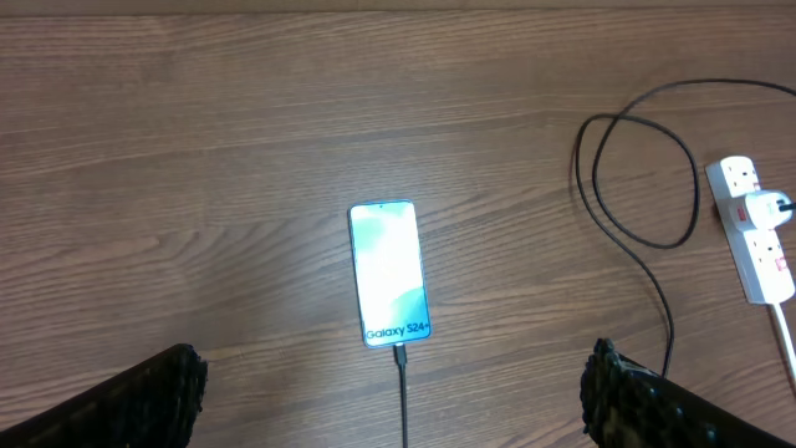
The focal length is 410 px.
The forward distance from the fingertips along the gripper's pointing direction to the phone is 0.312 m.
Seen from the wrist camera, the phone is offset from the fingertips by 0.012 m to the left.
